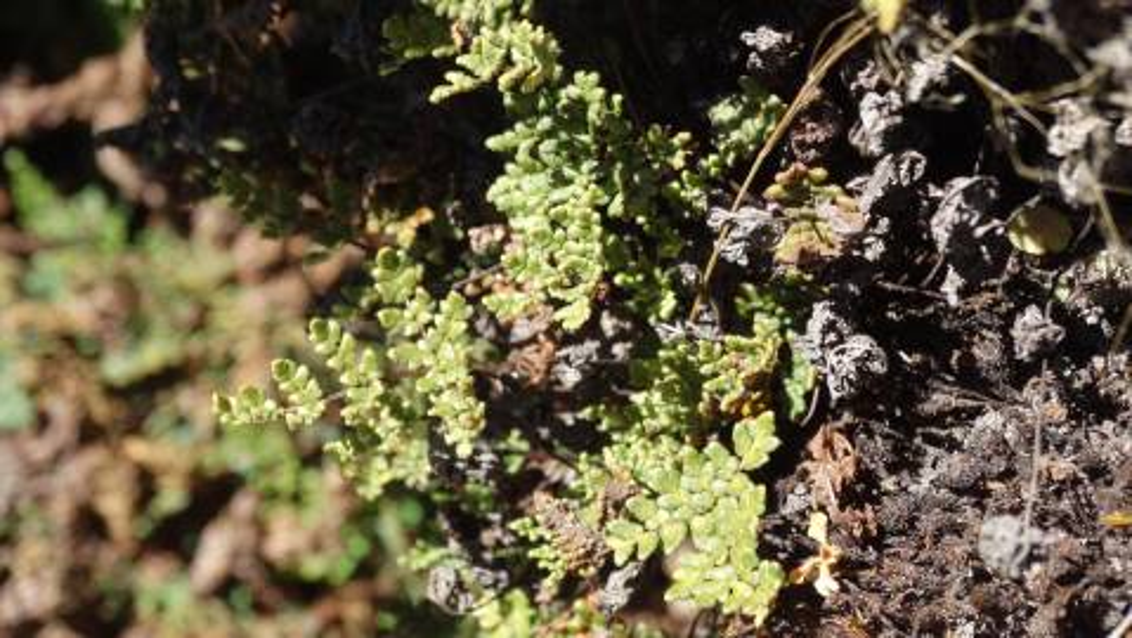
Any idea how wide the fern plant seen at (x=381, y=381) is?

3 centimeters

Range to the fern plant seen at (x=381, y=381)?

32 centimeters

